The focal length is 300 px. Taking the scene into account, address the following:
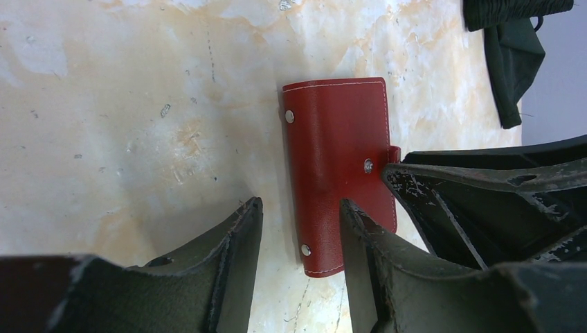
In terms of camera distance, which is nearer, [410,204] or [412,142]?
[410,204]

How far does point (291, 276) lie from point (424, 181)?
0.09 meters

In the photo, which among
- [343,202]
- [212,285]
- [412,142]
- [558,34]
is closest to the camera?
[212,285]

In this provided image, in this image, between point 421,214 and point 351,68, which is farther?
point 351,68

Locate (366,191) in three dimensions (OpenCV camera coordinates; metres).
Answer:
(0.041, 0.015, 0.181)

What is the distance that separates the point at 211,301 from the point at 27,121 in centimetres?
8.6

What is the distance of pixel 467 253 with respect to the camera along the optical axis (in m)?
0.15

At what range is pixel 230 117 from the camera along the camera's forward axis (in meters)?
0.14

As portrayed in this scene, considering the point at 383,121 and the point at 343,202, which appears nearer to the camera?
the point at 343,202

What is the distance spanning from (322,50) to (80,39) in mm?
120

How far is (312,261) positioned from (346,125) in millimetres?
78

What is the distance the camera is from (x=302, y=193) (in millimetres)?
159

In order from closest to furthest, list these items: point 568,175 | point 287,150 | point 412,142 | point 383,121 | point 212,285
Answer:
point 212,285, point 568,175, point 287,150, point 383,121, point 412,142

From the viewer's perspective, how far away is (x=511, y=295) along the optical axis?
33 millimetres

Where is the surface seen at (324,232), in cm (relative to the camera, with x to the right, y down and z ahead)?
(1.5, 3.6, 16.4)

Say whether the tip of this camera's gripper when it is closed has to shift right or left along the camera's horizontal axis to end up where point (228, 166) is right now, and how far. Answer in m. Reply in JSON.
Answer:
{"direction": "left", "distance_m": 0.033}

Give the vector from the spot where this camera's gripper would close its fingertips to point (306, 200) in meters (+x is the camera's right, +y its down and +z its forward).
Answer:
(0.005, -0.001, 0.010)

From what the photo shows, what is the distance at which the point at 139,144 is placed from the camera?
116 millimetres

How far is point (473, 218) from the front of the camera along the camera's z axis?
0.14 metres

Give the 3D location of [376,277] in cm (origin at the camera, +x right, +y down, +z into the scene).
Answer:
(2.0, 2.9, 7.6)

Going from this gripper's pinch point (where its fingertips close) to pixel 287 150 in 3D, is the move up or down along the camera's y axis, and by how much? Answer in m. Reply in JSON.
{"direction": "up", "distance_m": 0.028}

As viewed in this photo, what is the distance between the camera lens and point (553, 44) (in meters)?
0.46

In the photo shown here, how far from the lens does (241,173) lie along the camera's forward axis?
0.482 feet

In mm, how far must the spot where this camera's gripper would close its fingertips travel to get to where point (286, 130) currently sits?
42

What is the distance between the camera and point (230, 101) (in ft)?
0.46

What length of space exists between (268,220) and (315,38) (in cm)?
10.7

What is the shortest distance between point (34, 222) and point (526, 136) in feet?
2.18
